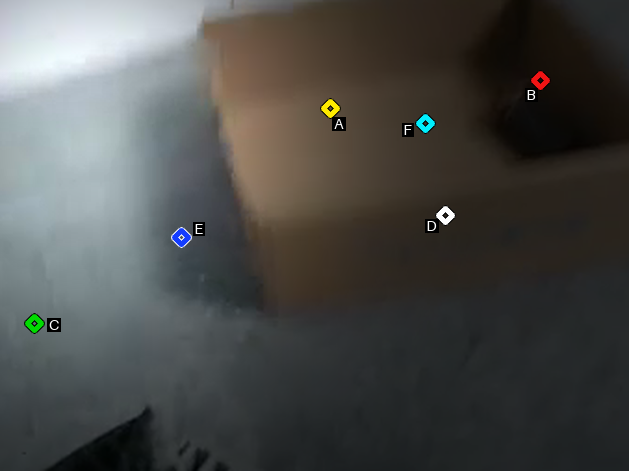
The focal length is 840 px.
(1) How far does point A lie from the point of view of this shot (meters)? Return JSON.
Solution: {"estimate_m": 0.413}
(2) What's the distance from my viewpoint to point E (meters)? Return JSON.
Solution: {"estimate_m": 0.346}
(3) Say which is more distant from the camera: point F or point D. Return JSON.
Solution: {"estimate": "point F"}
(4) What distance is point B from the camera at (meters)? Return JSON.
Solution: {"estimate_m": 0.402}
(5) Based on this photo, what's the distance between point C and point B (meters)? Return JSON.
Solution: {"estimate_m": 0.249}
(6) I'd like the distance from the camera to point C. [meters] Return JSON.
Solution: {"estimate_m": 0.312}
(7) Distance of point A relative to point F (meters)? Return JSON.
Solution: {"estimate_m": 0.046}
